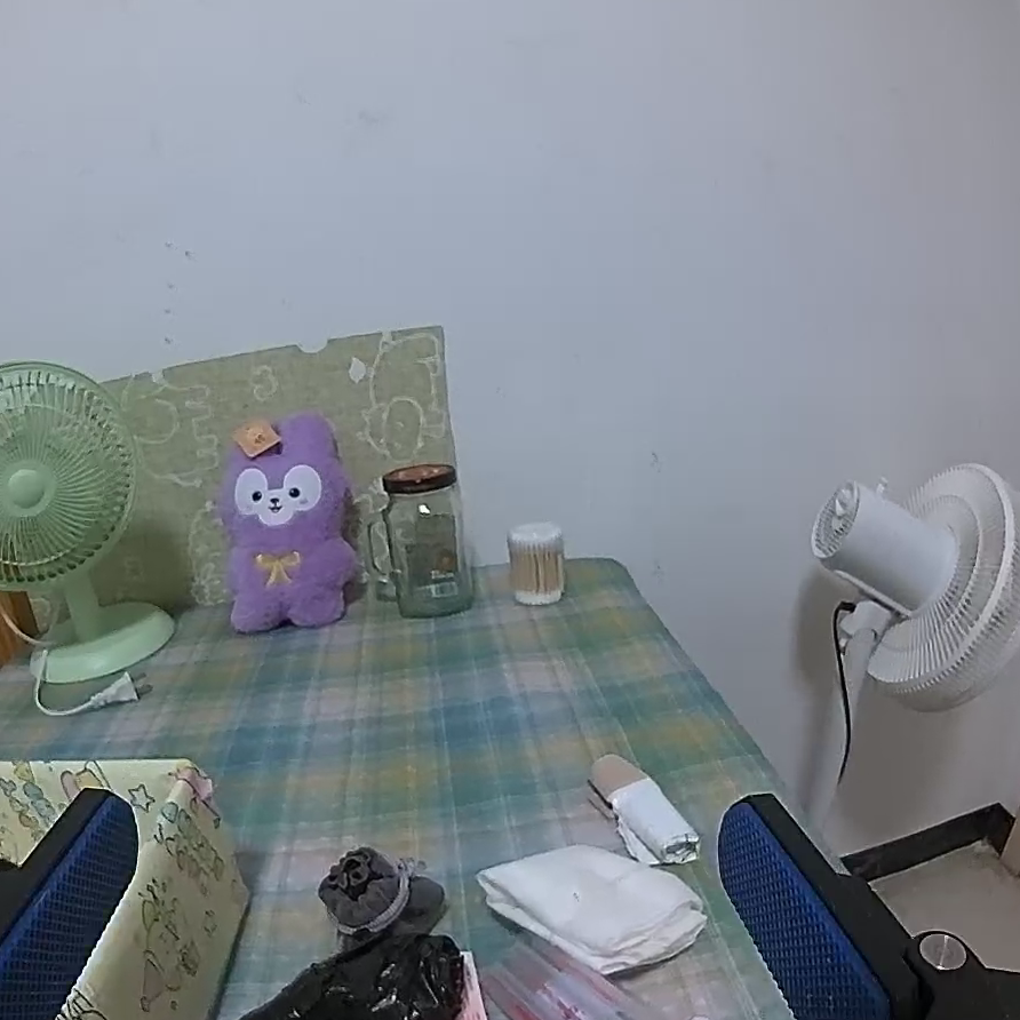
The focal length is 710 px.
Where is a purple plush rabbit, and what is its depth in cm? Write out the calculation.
Position in the image: (284, 542)
Endpoints: (278, 424), (297, 626)
Span in pixels = √((297 - 278)² + (626 - 424)²) = 203 px
Actual span ≈ 21.2 cm
Depth = focal length × actual span / span in pixels = 710 × 21.2 / 203 = 74.1 cm
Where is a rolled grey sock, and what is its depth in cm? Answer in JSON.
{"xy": [369, 892], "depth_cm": 29.3}
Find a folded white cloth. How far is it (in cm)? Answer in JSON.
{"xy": [599, 908], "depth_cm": 27.7}
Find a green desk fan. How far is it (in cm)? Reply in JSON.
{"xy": [26, 520], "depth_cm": 55.1}
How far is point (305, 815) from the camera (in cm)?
42.6
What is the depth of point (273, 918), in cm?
34.3
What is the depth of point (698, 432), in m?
0.753
